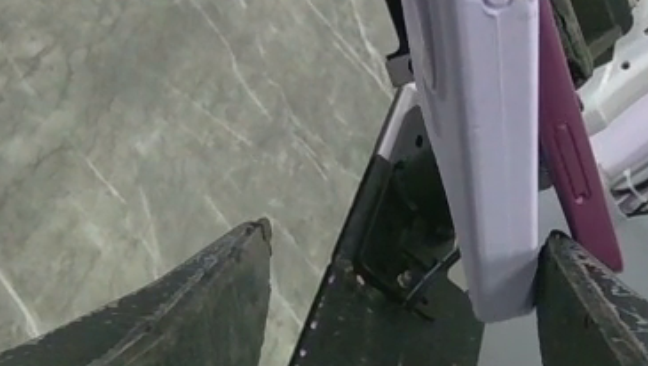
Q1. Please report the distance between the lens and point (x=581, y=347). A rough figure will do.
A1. Measured from the camera, point (x=581, y=347) is 100 mm away.

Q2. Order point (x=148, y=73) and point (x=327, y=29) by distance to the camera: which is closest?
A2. When point (x=148, y=73) and point (x=327, y=29) are compared by distance to the camera, the closer is point (x=148, y=73).

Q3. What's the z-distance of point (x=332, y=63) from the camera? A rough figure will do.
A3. In camera coordinates, point (x=332, y=63) has a depth of 611 mm.

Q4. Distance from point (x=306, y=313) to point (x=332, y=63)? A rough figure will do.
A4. The distance from point (x=332, y=63) to point (x=306, y=313) is 234 mm.

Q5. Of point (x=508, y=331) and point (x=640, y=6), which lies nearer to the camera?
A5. Point (x=508, y=331) and point (x=640, y=6) differ in depth, and the closer of them is point (x=640, y=6).

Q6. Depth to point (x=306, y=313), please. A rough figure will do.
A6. Looking through the camera, point (x=306, y=313) is about 451 mm away.

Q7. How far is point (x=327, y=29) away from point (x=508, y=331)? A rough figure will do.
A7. Straight-line distance, point (x=327, y=29) to point (x=508, y=331): 282 mm.

